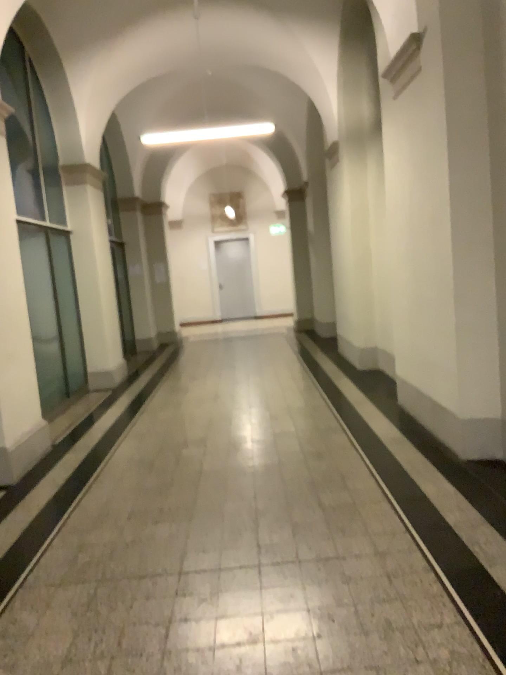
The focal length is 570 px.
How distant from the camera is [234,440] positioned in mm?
4902

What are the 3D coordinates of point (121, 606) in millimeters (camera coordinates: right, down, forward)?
(-597, 1263, 2596)

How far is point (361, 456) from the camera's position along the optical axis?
4.26 meters

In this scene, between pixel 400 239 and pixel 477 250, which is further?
pixel 400 239

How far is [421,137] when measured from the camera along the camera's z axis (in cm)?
420

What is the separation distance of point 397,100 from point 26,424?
411cm

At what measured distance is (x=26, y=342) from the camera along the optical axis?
4836 millimetres

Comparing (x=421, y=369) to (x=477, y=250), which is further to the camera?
(x=421, y=369)

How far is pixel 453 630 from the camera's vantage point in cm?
222

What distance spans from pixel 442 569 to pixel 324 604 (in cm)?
60

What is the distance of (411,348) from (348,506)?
6.40 ft

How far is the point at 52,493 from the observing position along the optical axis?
407cm

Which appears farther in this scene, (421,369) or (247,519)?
(421,369)

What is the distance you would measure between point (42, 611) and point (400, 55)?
448 cm

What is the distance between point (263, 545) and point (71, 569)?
3.34ft

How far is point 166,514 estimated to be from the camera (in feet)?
11.6

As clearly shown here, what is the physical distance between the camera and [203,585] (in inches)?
106

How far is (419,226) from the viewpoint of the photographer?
447cm

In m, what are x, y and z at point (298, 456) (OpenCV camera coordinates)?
(0.35, 0.97, 4.38)

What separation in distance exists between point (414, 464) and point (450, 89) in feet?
8.34

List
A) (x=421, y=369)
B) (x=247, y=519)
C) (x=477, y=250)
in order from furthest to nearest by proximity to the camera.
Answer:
(x=421, y=369), (x=477, y=250), (x=247, y=519)

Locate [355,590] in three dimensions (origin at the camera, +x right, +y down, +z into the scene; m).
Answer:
(0.47, 1.17, 2.55)

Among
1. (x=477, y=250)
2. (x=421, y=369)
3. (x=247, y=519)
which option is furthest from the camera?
(x=421, y=369)
